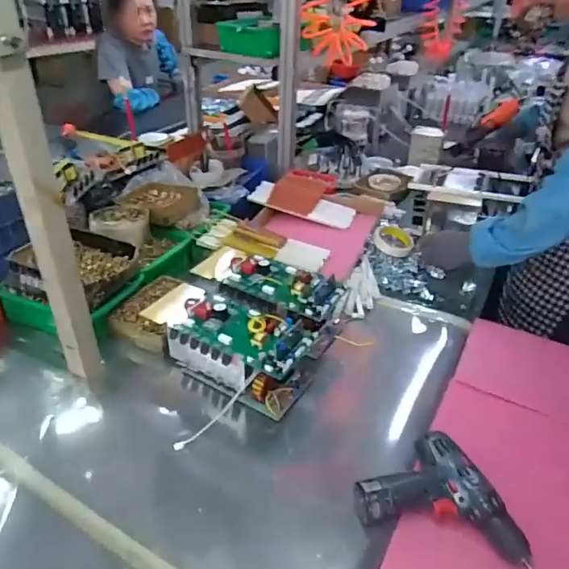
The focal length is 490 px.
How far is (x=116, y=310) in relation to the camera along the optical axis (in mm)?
970

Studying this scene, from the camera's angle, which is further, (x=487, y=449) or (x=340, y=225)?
(x=340, y=225)

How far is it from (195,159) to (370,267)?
27.18 inches

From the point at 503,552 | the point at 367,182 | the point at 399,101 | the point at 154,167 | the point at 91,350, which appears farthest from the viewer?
the point at 399,101

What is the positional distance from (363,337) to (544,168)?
64.9 centimetres

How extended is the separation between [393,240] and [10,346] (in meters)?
0.920

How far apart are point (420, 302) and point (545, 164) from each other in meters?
0.491

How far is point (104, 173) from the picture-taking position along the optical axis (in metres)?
1.275

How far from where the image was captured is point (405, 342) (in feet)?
3.815

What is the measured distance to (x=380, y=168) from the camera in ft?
5.518

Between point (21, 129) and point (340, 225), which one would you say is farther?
point (340, 225)

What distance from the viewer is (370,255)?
3.951ft

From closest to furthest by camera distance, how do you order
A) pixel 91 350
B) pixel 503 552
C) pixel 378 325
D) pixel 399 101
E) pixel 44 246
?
pixel 503 552 → pixel 44 246 → pixel 91 350 → pixel 378 325 → pixel 399 101

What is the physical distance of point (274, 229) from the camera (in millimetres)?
1392

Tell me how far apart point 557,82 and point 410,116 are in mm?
1373

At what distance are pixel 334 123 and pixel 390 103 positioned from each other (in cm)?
25.8

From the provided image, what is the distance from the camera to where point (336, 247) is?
131.9cm

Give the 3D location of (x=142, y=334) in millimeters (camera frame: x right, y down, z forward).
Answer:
(-279, 99, 960)

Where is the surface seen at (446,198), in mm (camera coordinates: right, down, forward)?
(426, -225, 1282)

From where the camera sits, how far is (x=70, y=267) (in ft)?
2.463

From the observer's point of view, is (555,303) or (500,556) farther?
(555,303)

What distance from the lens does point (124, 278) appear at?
3.069 ft

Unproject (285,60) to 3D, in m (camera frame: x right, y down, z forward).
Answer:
(0.003, -0.639, 1.397)
